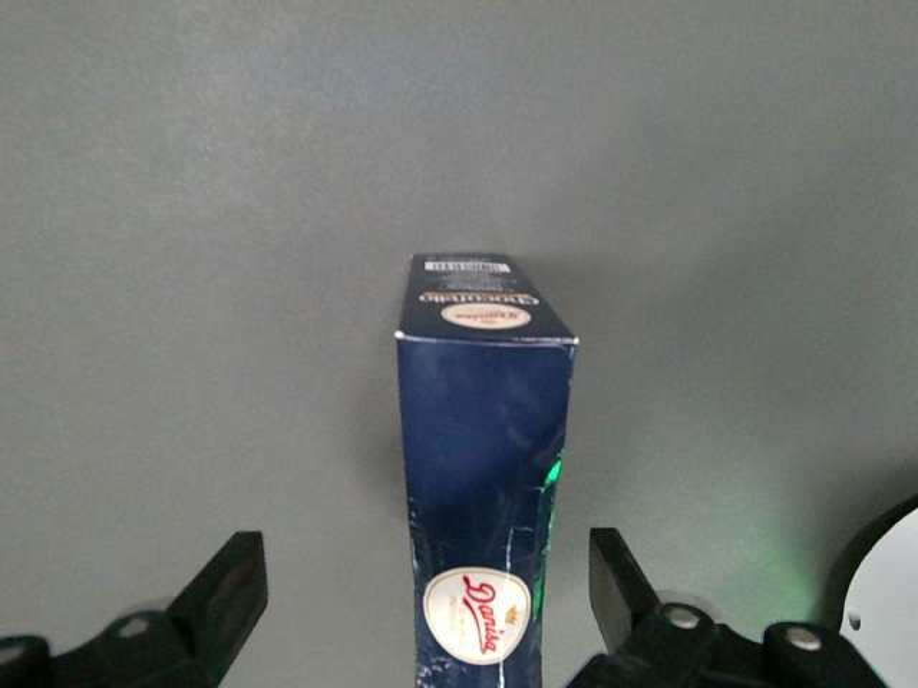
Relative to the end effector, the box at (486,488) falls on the right.
